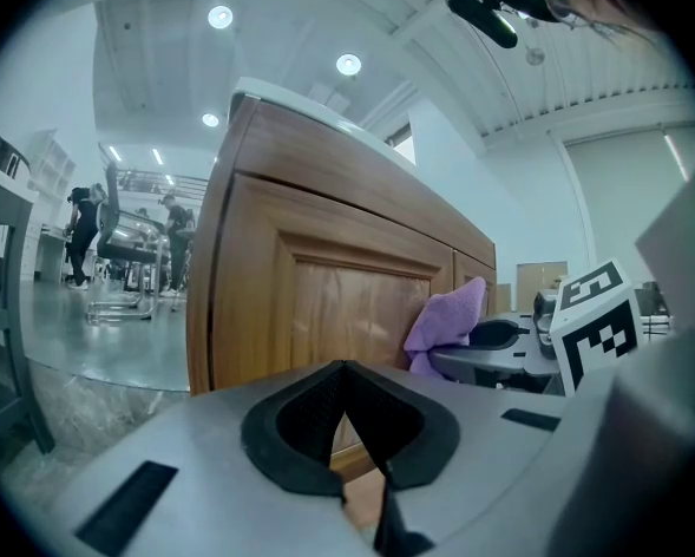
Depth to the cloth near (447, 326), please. It's 6.3 inches away.
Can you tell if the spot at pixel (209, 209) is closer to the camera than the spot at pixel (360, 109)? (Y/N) Y
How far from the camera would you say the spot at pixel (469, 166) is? Close to 82.2 inches.
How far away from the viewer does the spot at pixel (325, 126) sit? The camera is 5.0 inches from the spot at pixel (325, 126).
